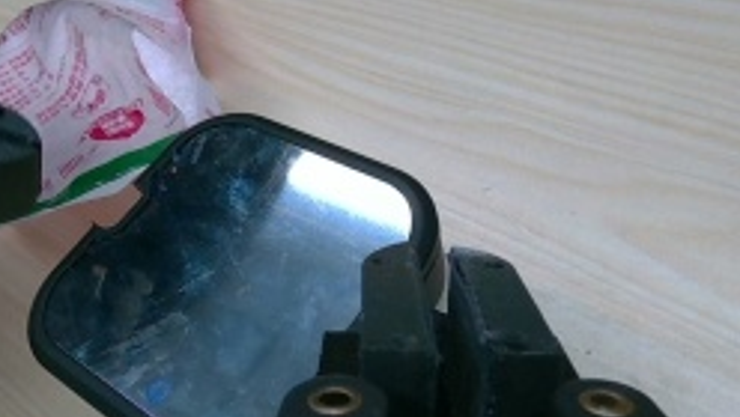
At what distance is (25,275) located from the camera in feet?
0.873

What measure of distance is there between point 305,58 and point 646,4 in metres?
0.150

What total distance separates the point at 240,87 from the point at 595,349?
0.642 ft

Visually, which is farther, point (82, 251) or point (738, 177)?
point (738, 177)

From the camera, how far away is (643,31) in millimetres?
270

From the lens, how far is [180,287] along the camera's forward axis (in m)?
0.133

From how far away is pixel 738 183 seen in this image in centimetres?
21.9

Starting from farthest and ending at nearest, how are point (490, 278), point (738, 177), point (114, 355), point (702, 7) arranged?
point (702, 7), point (738, 177), point (114, 355), point (490, 278)

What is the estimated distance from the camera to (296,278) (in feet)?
0.367

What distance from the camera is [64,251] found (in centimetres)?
26.9

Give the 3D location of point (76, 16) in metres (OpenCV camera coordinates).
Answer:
(-0.112, -0.073, 0.254)

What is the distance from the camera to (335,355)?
0.085 m

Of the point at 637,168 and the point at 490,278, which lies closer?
the point at 490,278

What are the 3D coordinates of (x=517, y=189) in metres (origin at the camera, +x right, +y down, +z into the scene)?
(0.054, -0.007, 0.237)

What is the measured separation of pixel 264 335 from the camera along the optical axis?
0.109 metres

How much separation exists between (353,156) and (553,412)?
8.1 cm

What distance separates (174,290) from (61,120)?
14.7cm

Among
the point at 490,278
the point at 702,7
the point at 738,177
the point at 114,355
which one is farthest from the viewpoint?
the point at 702,7

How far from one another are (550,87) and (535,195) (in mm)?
54

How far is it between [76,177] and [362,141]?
0.355ft

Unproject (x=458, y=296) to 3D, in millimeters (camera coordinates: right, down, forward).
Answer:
(13, 13, 92)

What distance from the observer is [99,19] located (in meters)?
0.244
